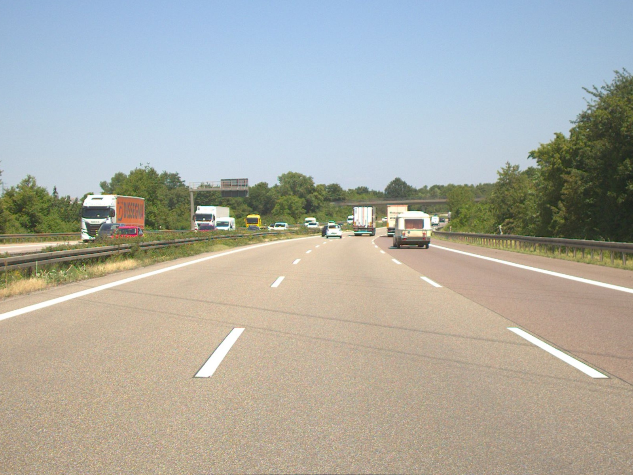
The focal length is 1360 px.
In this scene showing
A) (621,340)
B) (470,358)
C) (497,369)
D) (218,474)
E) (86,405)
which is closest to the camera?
(218,474)

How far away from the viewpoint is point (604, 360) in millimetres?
14490

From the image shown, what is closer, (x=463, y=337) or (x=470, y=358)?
(x=470, y=358)

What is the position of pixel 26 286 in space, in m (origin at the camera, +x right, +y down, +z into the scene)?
(-6.23, 1.04, 29.08)

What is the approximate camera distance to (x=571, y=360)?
14420 millimetres

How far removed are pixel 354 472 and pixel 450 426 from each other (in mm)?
1918

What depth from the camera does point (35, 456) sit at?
8.55 meters

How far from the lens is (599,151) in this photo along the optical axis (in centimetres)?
7349

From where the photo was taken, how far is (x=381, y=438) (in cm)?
933

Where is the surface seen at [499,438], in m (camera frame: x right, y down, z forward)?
(1.27, 1.38, 9.40)

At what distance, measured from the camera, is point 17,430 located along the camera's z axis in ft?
31.7

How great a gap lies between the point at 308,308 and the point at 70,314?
4006mm

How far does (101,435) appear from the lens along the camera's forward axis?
31.0 ft

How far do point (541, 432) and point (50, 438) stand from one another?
3.44m

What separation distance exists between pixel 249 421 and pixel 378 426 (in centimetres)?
97

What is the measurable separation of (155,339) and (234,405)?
608 centimetres

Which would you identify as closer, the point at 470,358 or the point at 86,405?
the point at 86,405

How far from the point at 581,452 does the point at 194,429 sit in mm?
2822

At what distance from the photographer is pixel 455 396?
11.5 meters

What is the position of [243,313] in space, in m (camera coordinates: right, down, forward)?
(-1.16, 1.18, 21.34)

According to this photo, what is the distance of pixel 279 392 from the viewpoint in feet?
38.7

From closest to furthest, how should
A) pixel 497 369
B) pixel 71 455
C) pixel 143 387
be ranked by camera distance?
pixel 71 455
pixel 143 387
pixel 497 369

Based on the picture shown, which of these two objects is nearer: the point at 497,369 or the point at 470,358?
the point at 497,369
